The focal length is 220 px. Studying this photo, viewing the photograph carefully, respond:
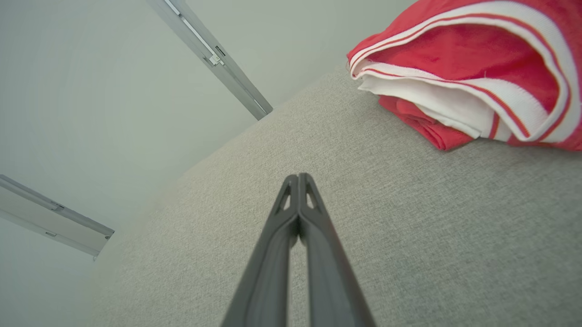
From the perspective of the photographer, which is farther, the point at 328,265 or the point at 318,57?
the point at 318,57

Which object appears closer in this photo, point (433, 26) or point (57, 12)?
point (433, 26)

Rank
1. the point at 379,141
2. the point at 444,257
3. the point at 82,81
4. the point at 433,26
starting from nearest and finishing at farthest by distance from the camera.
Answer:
the point at 444,257 < the point at 433,26 < the point at 379,141 < the point at 82,81

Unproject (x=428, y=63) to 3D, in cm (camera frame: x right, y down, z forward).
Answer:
(11.5, -8.4, 18.8)

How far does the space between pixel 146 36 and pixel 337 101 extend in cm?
62.2

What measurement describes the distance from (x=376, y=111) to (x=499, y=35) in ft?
0.38

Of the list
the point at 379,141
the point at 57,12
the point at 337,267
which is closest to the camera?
the point at 337,267

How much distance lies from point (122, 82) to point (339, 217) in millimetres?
806

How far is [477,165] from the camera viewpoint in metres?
0.16

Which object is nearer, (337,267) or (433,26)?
(337,267)

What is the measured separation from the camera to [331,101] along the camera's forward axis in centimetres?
32.0

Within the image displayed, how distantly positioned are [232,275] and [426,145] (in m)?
0.22

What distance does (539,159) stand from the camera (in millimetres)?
138

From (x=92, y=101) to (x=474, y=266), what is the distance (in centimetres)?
98.7

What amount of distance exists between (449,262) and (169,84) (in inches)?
31.99

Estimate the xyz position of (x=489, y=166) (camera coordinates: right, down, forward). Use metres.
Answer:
(0.137, 0.003, 0.153)

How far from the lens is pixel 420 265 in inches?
5.71

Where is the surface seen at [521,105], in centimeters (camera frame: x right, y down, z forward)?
(14.3, -3.6, 13.5)

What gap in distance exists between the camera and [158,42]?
24.81 inches

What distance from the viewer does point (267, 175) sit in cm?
29.3

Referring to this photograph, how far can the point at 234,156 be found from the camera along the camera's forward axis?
0.40 metres

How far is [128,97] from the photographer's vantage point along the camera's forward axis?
2.349ft

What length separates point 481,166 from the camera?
0.16 m
